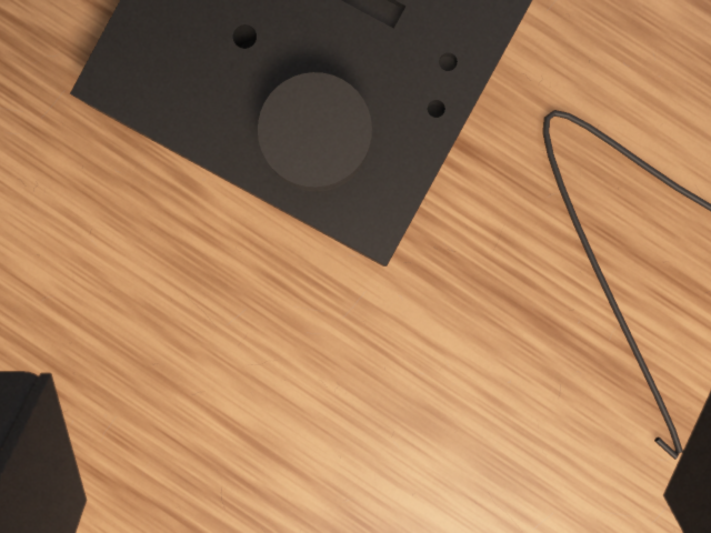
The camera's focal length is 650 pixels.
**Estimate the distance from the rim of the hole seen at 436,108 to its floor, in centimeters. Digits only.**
0.9

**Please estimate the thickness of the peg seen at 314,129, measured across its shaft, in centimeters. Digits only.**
5.1

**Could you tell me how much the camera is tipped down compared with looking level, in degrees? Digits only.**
89

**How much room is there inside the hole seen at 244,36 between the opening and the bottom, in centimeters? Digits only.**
2.2

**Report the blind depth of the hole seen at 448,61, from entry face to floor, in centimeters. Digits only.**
0.5

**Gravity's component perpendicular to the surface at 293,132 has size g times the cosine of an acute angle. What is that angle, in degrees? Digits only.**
0

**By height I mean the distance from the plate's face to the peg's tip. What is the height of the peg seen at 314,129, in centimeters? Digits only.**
1.9

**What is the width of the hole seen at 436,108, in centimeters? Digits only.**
0.8

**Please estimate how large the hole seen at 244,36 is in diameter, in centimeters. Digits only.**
1.2

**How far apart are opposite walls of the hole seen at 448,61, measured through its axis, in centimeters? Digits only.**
0.9

